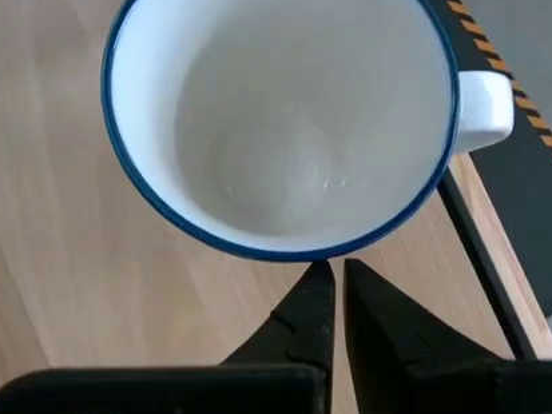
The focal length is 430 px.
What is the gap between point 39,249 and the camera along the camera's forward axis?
0.199 meters

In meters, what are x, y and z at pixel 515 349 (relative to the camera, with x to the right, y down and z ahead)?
(0.128, 0.076, 0.225)

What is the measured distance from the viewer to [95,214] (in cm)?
20.1

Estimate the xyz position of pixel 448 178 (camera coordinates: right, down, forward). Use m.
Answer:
(0.097, -0.016, 0.238)

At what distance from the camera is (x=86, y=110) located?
0.205 metres

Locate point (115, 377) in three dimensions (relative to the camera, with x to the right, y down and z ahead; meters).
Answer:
(-0.013, 0.014, 0.036)

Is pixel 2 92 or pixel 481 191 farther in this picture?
pixel 481 191

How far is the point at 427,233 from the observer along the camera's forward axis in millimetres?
208

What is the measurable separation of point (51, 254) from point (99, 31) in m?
0.106

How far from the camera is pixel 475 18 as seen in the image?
3.667ft

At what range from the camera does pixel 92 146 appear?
0.204 metres

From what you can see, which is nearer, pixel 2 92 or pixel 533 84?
pixel 2 92

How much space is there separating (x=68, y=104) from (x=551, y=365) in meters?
0.216

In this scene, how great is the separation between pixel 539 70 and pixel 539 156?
23.9 cm

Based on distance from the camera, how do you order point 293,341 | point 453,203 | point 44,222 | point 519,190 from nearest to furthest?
point 293,341
point 44,222
point 453,203
point 519,190

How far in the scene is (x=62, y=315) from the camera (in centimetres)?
19.7

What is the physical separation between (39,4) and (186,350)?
0.176 meters

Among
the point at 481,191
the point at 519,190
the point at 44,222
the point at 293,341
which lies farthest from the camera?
the point at 519,190

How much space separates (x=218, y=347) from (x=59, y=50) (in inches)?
6.18

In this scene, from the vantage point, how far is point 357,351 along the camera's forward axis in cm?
8.5

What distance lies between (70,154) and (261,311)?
0.373 feet

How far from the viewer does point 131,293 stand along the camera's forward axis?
199 mm

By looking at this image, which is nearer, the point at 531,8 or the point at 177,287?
the point at 177,287
